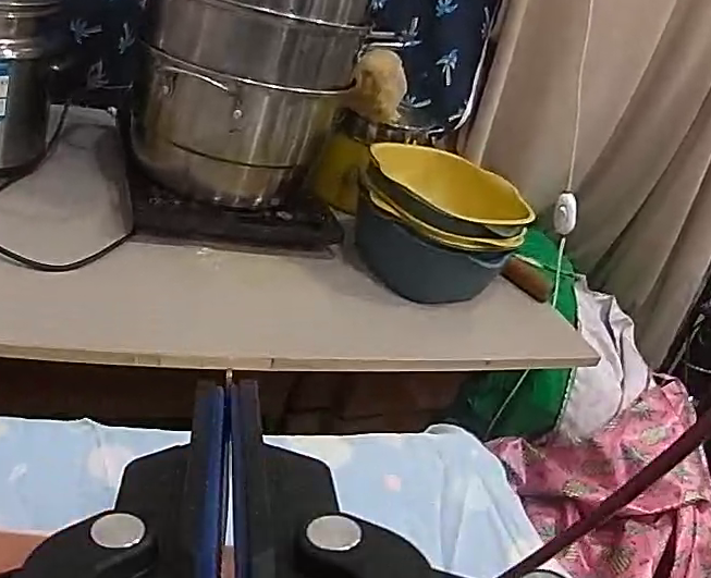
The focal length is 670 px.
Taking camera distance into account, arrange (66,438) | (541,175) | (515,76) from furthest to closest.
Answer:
(541,175)
(515,76)
(66,438)

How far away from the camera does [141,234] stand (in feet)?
2.578

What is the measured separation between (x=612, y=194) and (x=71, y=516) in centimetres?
122.3

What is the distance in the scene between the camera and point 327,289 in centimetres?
83.0

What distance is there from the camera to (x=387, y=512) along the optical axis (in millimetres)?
572

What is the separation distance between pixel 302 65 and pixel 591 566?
83.0 centimetres

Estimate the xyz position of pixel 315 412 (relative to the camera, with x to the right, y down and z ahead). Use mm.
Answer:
(-54, 173, 936)

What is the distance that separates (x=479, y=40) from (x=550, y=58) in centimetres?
13.4

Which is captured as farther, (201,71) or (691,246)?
(691,246)

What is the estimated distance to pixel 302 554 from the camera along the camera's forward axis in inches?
3.19

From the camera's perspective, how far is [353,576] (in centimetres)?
7.6

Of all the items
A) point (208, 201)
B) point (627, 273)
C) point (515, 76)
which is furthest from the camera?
point (627, 273)

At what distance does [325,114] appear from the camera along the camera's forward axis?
2.698 ft

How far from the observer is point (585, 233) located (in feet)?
4.621

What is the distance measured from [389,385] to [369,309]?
0.568 ft

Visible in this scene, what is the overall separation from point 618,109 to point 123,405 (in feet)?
3.458

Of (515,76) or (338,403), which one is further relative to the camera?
(515,76)

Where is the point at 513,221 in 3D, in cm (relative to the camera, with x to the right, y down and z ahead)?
(20.1, -8.1, 82.7)

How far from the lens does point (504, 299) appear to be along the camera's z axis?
963mm

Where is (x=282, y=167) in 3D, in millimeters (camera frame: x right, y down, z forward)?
(-89, -151, 820)

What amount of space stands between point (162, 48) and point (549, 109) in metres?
0.734

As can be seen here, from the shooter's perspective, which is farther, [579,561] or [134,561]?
[579,561]

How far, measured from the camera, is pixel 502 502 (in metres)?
0.629
